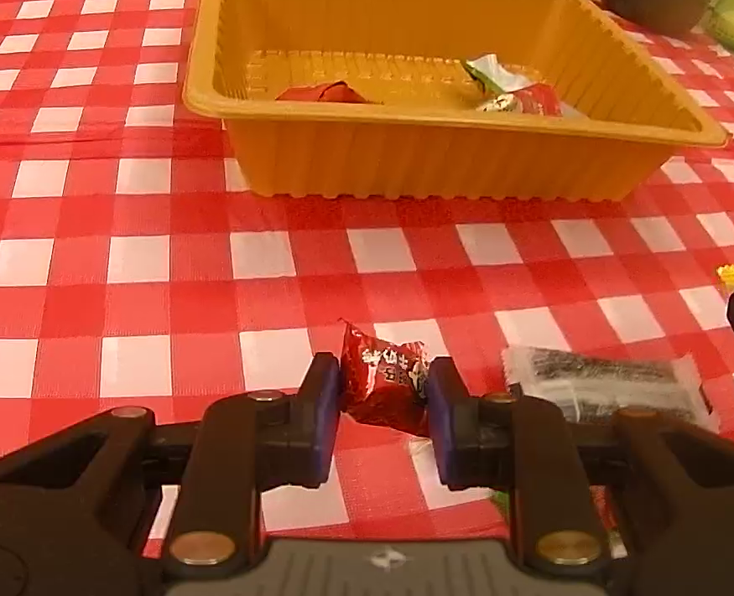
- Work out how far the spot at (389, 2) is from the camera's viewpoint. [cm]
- 39.2 centimetres
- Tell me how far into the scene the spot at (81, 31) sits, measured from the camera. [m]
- 0.389 metres
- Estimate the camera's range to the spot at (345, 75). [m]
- 0.391 metres
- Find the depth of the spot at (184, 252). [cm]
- 26.6 centimetres
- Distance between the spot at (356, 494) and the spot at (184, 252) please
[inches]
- 5.1 inches
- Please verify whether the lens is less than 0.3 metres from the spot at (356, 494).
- yes
